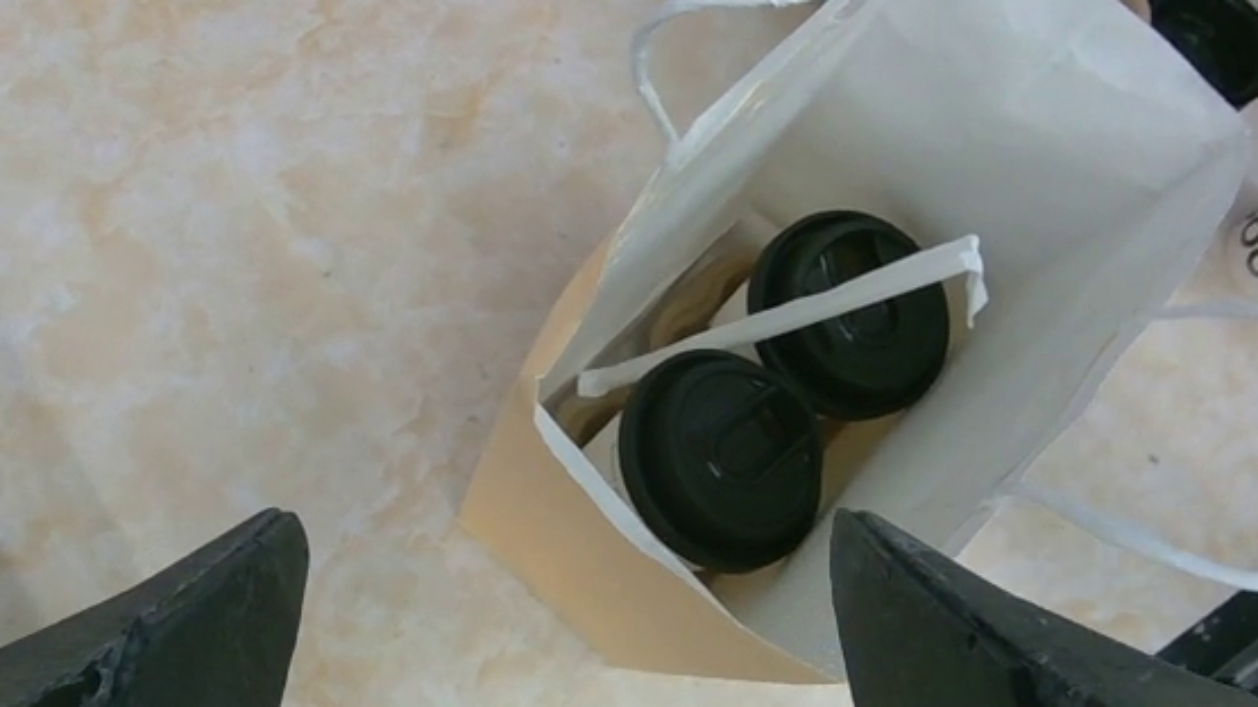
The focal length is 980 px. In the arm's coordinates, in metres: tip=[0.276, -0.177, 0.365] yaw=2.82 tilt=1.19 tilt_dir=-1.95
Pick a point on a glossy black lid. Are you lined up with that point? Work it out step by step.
Glossy black lid: pixel (719, 452)
Spot straight below the gripper: (469, 665)
Error right in the image ≈ 0.085 m
Error up in the image ≈ 0.070 m
Image right, in the arm's axes = (cos(yaw), sin(yaw)) = (cos(2.82), sin(2.82)) = (-0.949, 0.316)
Image up, in the arm's axes = (-sin(yaw), cos(yaw)) = (-0.316, -0.949)
Move = error right × image right + error up × image up = 0.085 × (-0.949, 0.316) + 0.070 × (-0.316, -0.949) = (-0.103, -0.040) m
Goal = tip + move = (0.276, -0.177) + (-0.103, -0.040) = (0.173, -0.217) m
Length of the move = √((-0.103)² + (-0.040)²) = 0.110 m
Lined up (within 0.02 m)? 0.110 ≥ 0.02, so no
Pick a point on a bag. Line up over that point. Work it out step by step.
Bag: pixel (971, 103)
Spot straight below the gripper: (469, 665)
Error right in the image ≈ 0.164 m
Error up in the image ≈ 0.183 m
Image right, in the arm's axes = (cos(yaw), sin(yaw)) = (cos(2.82), sin(2.82)) = (-0.949, 0.316)
Image up, in the arm's axes = (-sin(yaw), cos(yaw)) = (-0.316, -0.949)
Move = error right × image right + error up × image up = 0.164 × (-0.949, 0.316) + 0.183 × (-0.316, -0.949) = (-0.213, -0.122) m
Goal = tip + move = (0.276, -0.177) + (-0.213, -0.122) = (0.063, -0.299) m
Length of the move = √((-0.213)² + (-0.122)²) = 0.245 m
Lined up already (within 0.02 m)? 0.245 ≥ 0.02, so no
